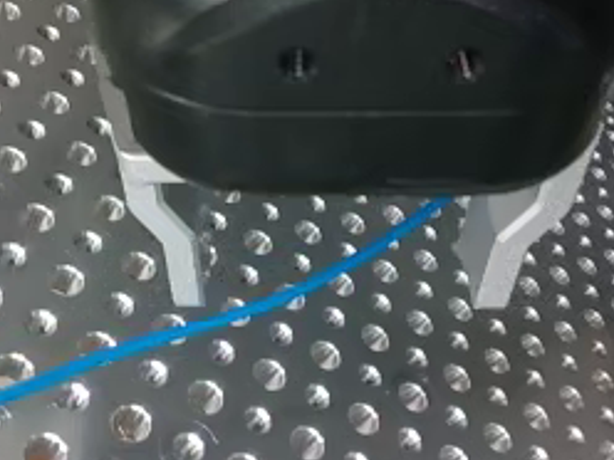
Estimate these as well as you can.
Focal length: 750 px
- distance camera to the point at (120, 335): 18.0 centimeters.
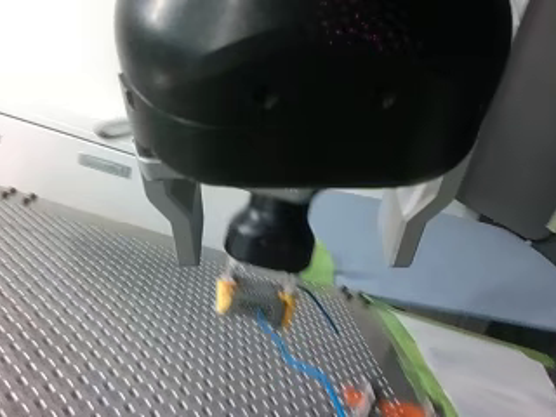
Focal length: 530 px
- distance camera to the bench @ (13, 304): 47.3 centimeters.
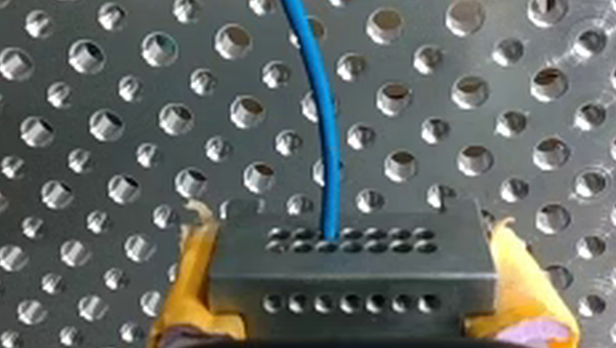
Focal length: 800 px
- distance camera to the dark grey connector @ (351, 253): 12.5 centimeters.
